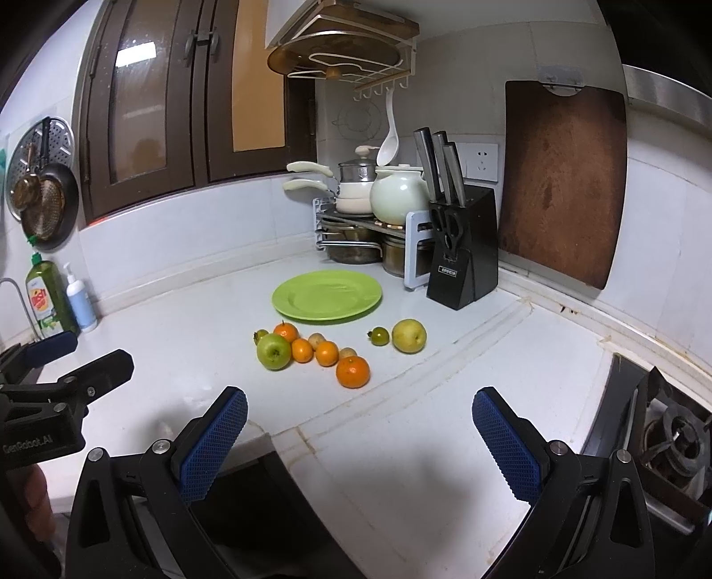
Prompt: A point one quarter of the way from the black knife block at 462,262 toward the green apple lies on which side of the black knife block at 462,262, right or left?
1) left
2) right
Response: 1

Prompt: Is the strip of image to the left of the leaning wooden board at 563,178 narrower than the strip to its right?
1) yes
2) no
Response: 2

Prompt: Suppose the robot is aiming for the yellow pear-like fruit at 409,336 but is positioned above the green apple by mistake. To fix this, should it move right or left?
1) left
2) right
Response: 2

